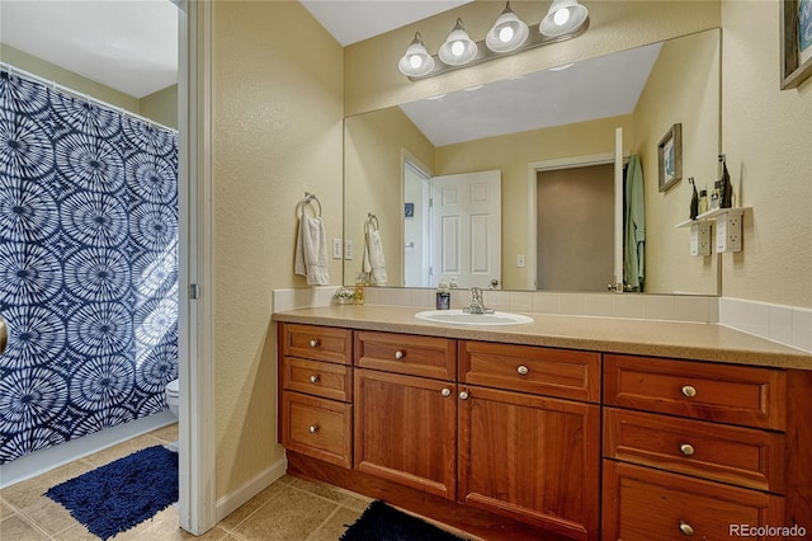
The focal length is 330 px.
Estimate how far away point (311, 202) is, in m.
1.828
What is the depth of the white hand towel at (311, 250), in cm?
174.0
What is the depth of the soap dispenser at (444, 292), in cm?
173.5
